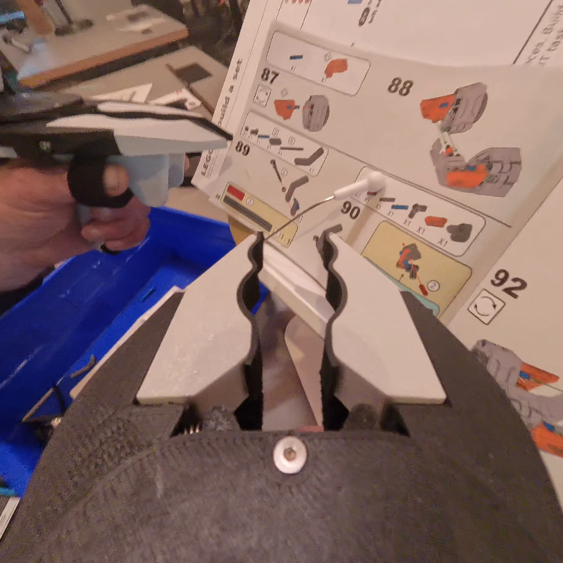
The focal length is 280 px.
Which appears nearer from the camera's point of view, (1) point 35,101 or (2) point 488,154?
(2) point 488,154

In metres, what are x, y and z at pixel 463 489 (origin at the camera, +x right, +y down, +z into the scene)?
(0.030, 0.034, 0.047)

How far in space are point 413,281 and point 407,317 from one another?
4.9cm

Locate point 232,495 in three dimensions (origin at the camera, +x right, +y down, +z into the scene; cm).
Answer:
(-0.8, 3.4, 4.8)

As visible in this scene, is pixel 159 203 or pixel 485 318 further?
pixel 159 203

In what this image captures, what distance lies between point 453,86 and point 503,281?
8.7cm

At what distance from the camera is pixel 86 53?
126.9 centimetres

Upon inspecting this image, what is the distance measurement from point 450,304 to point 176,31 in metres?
1.763

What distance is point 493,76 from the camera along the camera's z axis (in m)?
0.104

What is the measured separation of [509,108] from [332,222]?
3.46 inches

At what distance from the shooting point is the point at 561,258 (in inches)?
3.65

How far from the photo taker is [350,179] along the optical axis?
0.484 ft

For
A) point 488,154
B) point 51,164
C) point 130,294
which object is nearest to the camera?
point 488,154

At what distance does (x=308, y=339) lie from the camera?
334mm

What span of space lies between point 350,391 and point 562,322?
3.28 inches

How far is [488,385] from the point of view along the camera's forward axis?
0.065 meters

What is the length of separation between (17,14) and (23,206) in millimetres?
5237

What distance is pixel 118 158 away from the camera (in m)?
0.186

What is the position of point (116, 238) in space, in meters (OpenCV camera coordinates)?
(-0.138, -0.038, 0.241)

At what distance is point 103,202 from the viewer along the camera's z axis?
19.2 cm

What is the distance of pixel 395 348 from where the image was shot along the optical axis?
0.074m

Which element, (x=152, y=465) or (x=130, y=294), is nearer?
(x=152, y=465)

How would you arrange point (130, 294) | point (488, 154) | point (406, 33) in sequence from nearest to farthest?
point (488, 154)
point (406, 33)
point (130, 294)
